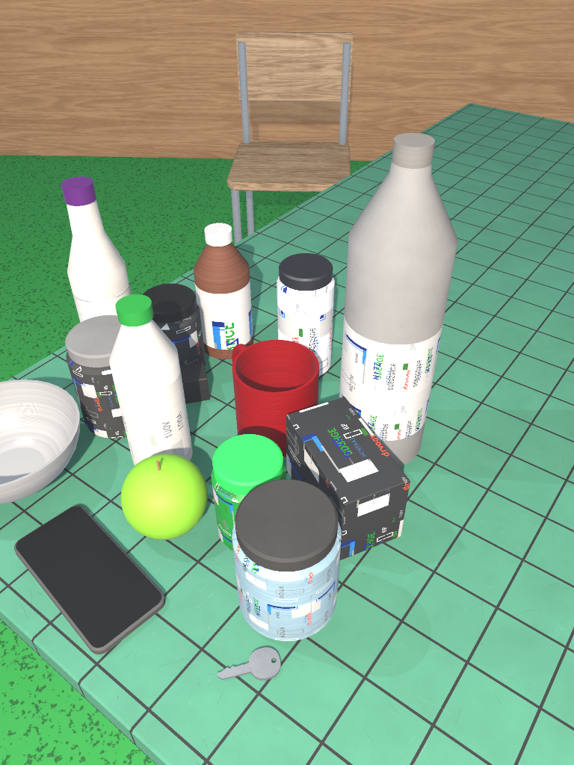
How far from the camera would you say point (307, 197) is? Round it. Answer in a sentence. From the viewpoint of this photo, point (307, 197) is 3.22 m away.
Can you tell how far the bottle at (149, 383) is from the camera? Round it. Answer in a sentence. Looking through the camera, the bottle at (149, 383) is about 0.56 m away.
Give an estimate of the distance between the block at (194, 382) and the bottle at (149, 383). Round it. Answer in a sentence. The actual distance between the block at (194, 382) and the bottle at (149, 383) is close to 0.14 m.
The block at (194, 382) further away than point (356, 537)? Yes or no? yes
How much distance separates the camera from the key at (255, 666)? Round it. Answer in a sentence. Relative to the camera, the key at (255, 666) sits at a depth of 0.48 m.
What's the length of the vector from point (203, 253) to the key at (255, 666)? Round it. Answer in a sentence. Measured point to point, point (203, 253) and the key at (255, 666) are 0.43 m apart.
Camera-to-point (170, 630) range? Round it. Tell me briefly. Point (170, 630) lies at roughly 0.51 m from the camera.
